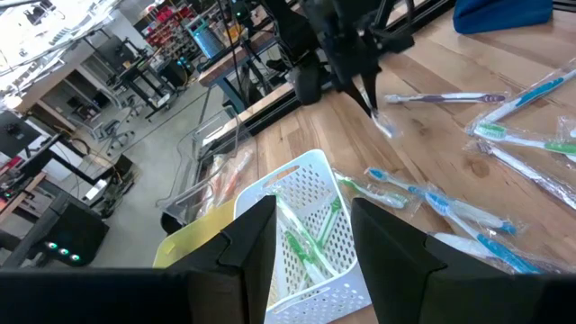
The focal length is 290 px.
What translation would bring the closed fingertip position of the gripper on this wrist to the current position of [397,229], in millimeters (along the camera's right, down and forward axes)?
(19, -2, -31)

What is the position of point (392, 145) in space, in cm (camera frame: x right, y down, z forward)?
(15.7, -2.9, 44.5)

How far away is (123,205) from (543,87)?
4042 mm

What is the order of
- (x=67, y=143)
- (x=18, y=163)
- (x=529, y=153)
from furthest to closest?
(x=67, y=143), (x=18, y=163), (x=529, y=153)

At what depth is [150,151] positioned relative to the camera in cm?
443.1

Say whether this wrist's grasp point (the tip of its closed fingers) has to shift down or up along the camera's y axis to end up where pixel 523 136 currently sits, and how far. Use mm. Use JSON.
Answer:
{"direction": "up", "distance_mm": 50}

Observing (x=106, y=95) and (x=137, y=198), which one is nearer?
(x=137, y=198)

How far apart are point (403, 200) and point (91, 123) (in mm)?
6299

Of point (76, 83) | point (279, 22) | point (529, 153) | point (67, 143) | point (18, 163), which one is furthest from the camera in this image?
point (76, 83)

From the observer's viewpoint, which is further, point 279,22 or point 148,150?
point 148,150

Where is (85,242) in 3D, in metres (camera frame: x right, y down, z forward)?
(-2.114, 0.809, 2.988)

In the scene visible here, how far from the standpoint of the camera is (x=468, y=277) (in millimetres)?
52

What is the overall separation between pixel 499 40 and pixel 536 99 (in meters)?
0.168

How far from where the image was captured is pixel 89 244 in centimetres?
301.5

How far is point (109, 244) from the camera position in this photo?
9.924 ft

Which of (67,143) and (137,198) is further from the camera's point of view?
(67,143)

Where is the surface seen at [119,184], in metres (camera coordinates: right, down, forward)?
(-2.277, 0.273, 3.861)

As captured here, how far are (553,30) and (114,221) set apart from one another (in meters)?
3.906

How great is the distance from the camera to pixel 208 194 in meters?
0.649

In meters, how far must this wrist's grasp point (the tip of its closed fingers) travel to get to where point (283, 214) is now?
0.295

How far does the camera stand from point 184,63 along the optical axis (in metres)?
5.463

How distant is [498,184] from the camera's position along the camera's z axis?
0.312 m

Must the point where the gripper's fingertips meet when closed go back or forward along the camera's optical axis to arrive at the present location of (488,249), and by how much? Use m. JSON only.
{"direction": "forward", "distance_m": 0.157}

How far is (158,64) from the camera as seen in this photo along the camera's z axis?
5306mm

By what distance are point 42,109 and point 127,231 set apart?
335.8 centimetres

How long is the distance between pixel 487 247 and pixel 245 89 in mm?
1920

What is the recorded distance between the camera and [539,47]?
1.344ft
